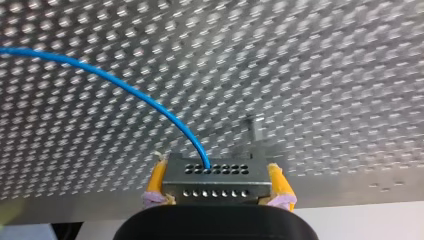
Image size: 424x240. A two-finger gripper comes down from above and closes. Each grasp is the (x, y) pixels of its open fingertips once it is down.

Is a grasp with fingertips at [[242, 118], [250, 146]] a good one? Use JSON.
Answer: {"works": false, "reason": "slips"}

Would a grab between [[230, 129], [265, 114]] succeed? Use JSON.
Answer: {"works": false, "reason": "slips"}

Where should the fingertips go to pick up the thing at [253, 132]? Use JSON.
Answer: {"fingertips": [[233, 127], [280, 130]]}

